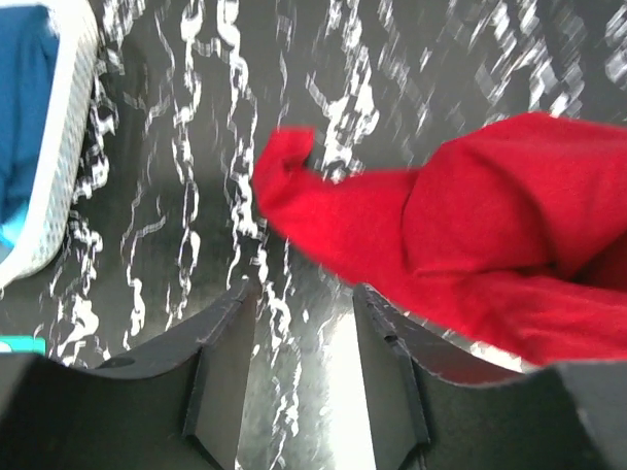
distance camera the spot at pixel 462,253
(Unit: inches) 14.7 inches.
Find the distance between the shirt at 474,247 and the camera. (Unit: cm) 36.7 centimeters.
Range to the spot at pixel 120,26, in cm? 43.3 centimeters.
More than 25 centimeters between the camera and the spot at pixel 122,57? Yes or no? Yes.
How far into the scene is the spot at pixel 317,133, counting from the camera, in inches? 16.9 inches.
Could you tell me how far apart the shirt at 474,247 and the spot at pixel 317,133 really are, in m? 0.196 meters.
